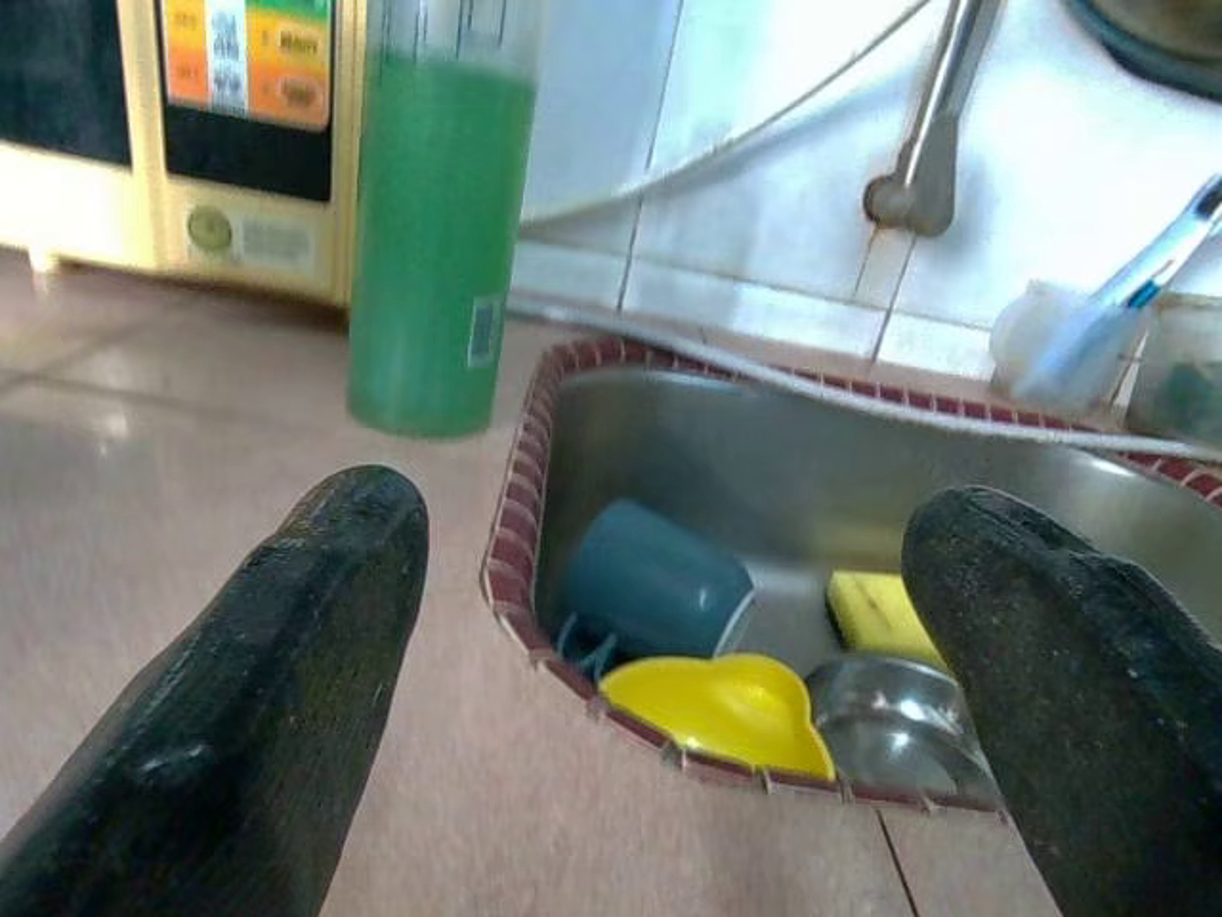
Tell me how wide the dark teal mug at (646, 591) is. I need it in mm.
97 mm
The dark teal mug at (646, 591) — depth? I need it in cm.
The camera is 41.9 cm from the dark teal mug at (646, 591).
